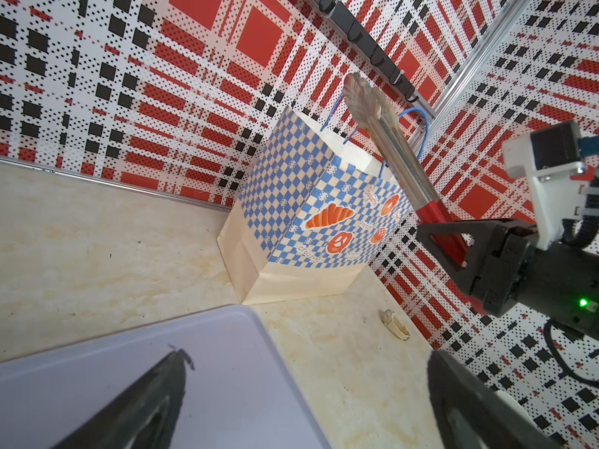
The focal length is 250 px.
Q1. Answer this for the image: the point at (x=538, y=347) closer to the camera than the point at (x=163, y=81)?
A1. No.

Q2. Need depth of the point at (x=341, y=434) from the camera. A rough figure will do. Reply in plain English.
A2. 343 mm, roughly.

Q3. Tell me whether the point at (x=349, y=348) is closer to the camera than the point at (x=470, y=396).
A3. No.

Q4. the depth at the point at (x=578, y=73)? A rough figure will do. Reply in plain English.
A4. Its depth is about 550 mm.

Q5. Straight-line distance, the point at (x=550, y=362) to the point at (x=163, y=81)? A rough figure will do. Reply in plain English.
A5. 939 mm or so.

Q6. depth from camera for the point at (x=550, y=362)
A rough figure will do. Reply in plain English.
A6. 524 mm from the camera.

